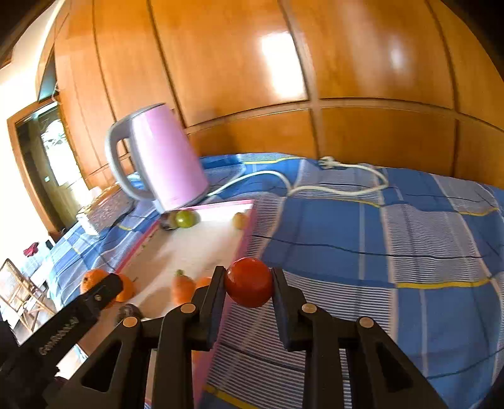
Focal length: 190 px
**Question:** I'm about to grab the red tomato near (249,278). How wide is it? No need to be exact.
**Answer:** About 0.03 meters

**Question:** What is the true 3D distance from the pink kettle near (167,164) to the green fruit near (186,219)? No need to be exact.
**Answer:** About 0.13 meters

